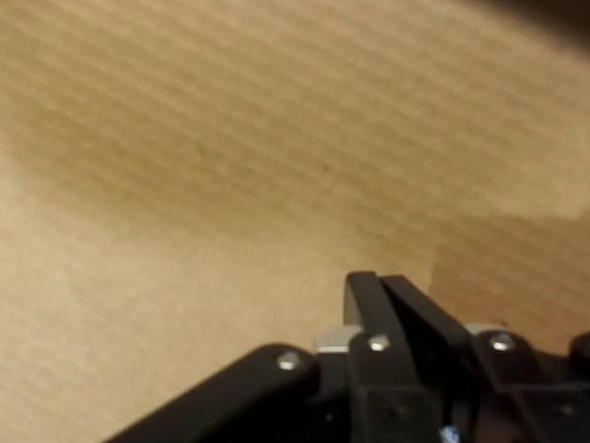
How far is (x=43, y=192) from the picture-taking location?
229 mm

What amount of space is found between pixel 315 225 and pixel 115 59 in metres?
0.09

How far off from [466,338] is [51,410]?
6.59 inches

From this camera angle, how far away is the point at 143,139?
0.23 metres

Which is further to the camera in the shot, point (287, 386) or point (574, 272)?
point (574, 272)

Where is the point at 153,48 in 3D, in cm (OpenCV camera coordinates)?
(-4.8, -5.9, 22.3)

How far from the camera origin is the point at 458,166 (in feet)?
0.71

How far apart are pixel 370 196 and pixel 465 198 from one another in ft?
0.10

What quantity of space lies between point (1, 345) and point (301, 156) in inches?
5.09

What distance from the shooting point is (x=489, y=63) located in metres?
0.21

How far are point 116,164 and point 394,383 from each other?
0.481 ft

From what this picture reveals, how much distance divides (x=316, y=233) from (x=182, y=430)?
0.423ft

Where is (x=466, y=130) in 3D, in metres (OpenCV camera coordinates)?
(0.055, -0.029, 0.215)

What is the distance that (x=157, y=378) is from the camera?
229mm

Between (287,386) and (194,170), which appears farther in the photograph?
(194,170)

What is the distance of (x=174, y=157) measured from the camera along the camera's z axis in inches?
8.82

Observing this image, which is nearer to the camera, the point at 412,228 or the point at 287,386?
the point at 287,386

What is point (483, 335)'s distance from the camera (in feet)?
0.43

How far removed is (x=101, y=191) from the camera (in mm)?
227

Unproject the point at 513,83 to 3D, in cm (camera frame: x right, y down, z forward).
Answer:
(7.0, -4.4, 21.4)

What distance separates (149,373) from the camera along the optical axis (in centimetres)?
22.9
